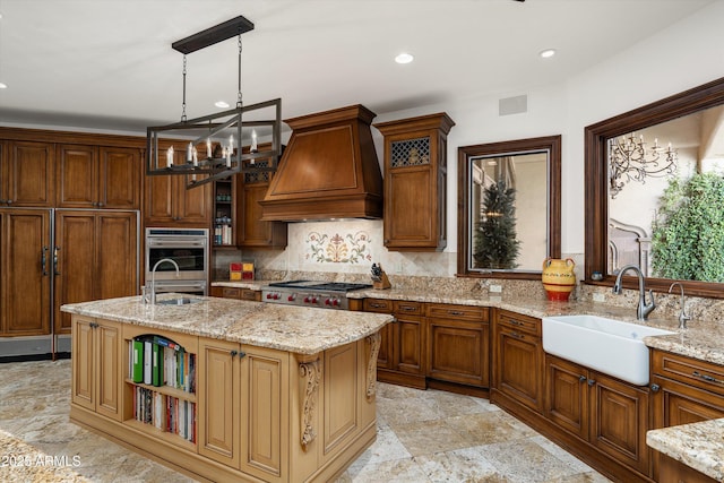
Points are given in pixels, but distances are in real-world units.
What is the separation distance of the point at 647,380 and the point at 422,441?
1426mm

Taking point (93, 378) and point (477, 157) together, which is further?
point (477, 157)

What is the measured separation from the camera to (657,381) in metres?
2.05

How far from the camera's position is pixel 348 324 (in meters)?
2.36

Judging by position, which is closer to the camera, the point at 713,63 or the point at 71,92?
the point at 713,63

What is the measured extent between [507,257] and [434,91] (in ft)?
5.85

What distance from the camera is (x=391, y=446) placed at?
270 cm

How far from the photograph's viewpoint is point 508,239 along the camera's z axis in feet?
13.2

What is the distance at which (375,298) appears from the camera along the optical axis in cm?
392

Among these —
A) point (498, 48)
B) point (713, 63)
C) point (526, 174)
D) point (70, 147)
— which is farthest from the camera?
point (70, 147)

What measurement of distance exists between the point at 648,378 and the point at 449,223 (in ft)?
7.73

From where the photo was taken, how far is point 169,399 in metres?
2.53

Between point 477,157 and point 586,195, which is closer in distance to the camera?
point 586,195

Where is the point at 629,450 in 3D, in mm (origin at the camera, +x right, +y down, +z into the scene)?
(1459, 1141, 2195)

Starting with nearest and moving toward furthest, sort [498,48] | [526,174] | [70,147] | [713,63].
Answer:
[713,63]
[498,48]
[526,174]
[70,147]

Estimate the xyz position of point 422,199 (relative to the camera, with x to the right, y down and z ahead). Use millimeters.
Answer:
(601, -416, 3996)

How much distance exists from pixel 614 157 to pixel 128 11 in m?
3.71

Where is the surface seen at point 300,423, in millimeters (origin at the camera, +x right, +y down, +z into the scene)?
(-310, 915, 2021)

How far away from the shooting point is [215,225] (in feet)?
17.3

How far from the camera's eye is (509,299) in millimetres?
3580

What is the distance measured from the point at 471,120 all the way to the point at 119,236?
424 cm

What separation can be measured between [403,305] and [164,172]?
90.8 inches

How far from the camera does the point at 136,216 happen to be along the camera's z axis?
192 inches
